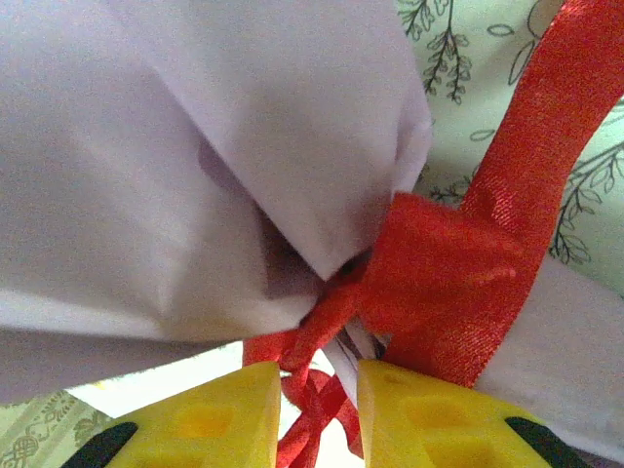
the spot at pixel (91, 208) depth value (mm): 67
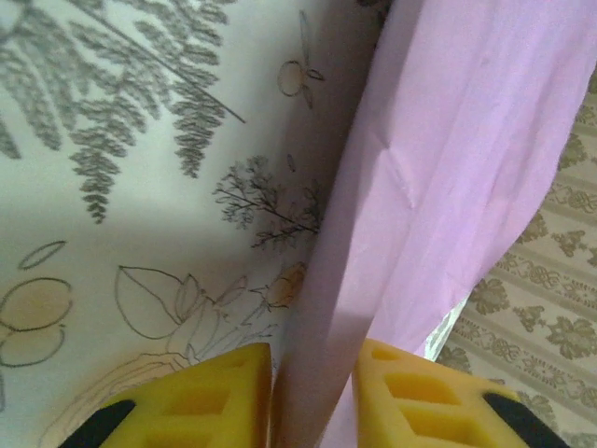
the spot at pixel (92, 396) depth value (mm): 76
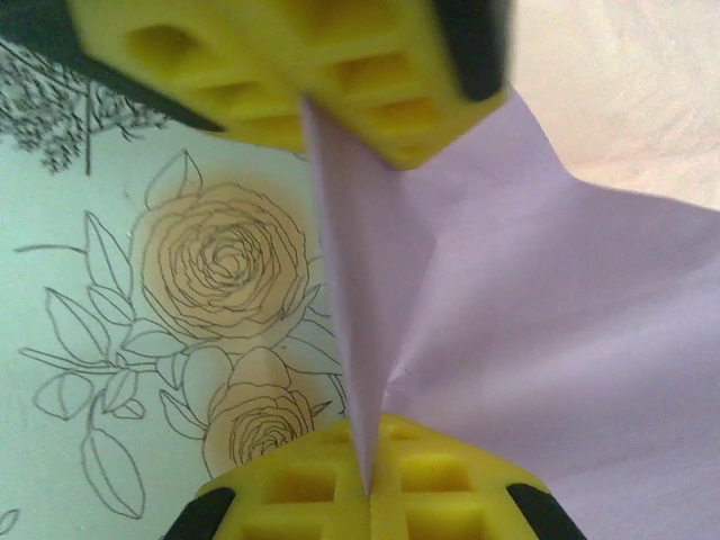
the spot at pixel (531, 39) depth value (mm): 154
